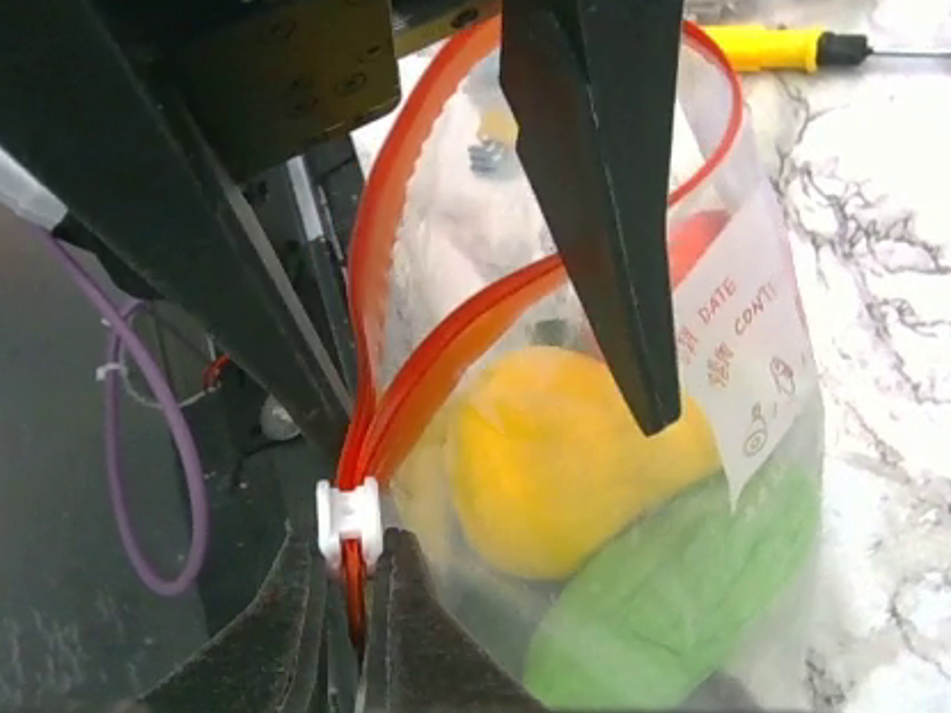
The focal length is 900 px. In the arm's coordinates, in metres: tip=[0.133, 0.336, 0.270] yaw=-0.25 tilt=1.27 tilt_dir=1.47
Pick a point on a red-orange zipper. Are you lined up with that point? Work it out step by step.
Red-orange zipper: at (429, 345)
Where the gripper would land if it went straight down: (363, 548)
Gap right in the picture ≈ 0.010 m
Gap up in the picture ≈ 0.038 m
Picture right, in the arm's axes = (cos(yaw), sin(yaw)) = (cos(-0.25), sin(-0.25)) = (0.969, -0.247)
Picture up, in the arm's axes = (-sin(yaw), cos(yaw)) = (0.247, 0.969)
Move = gap right × picture right + gap up × picture up = 0.010 × (0.969, -0.247) + 0.038 × (0.247, 0.969) = (0.019, 0.034) m
Goal = tip + move = (0.133, 0.336) + (0.019, 0.034) = (0.152, 0.370) m
Distance to move = √(0.019² + 0.034²) = 0.039 m
Lined up (within 0.02 m)? 0.039 ≥ 0.02, so no
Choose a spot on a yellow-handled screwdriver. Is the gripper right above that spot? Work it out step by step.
Yellow-handled screwdriver: at (784, 49)
Where the gripper would land if it went straight down: (363, 548)
Gap right in the picture ≈ 0.091 m
Gap up in the picture ≈ 0.267 m
Picture right, in the arm's axes = (cos(yaw), sin(yaw)) = (cos(-0.25), sin(-0.25)) = (0.969, -0.247)
Picture up, in the arm's axes = (-sin(yaw), cos(yaw)) = (0.247, 0.969)
Move = gap right × picture right + gap up × picture up = 0.091 × (0.969, -0.247) + 0.267 × (0.247, 0.969) = (0.154, 0.236) m
Goal = tip + move = (0.133, 0.336) + (0.154, 0.236) = (0.287, 0.572) m
Distance to move = √(0.154² + 0.236²) = 0.282 m
Lined up (within 0.02 m)? 0.282 ≥ 0.02, so no
